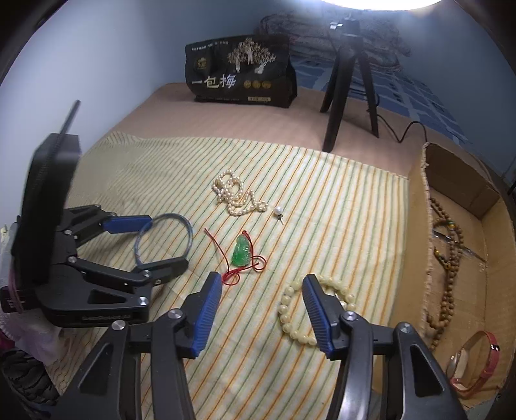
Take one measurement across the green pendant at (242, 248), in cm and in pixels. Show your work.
Physical span ≈ 2.8 cm
Edges: (239, 266), (245, 236)
Span in the image = √((245 - 239)² + (266 - 236)²) = 31 px
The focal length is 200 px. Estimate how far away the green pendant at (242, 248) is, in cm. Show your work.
Distance = focal length · physical span / span in the image = 200 · 2.8 / 31 = 18.1 cm
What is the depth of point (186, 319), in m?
0.074
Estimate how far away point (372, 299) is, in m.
0.139
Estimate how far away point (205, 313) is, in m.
0.082
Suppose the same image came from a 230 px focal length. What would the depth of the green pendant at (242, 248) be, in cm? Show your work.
Distance = focal length · physical span / span in the image = 230 · 2.8 / 31 = 20.8 cm
